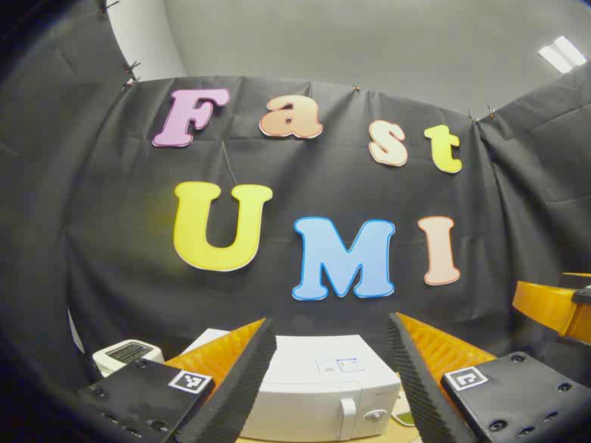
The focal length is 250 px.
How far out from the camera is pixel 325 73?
6.112 ft

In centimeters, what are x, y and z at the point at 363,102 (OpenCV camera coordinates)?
(29.3, -61.1, 93.7)

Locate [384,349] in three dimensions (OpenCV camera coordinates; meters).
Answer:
(0.292, 0.518, 0.703)

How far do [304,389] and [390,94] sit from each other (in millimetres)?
1299

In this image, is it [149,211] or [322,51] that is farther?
[322,51]

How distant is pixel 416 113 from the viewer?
95.4 cm

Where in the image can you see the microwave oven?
(315,398)

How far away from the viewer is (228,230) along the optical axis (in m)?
0.769

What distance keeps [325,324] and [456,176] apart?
890 millimetres

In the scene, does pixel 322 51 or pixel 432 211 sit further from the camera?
pixel 322 51

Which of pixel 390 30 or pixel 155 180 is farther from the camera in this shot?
pixel 390 30

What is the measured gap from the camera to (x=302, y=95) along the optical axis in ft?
3.007

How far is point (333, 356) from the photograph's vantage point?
46.3cm

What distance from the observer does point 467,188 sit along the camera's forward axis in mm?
885

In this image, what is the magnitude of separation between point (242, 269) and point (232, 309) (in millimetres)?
150

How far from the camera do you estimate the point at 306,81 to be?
0.937 m

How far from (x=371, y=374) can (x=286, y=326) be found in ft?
1.307

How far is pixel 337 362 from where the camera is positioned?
42.9 cm

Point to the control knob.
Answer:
[375,413]
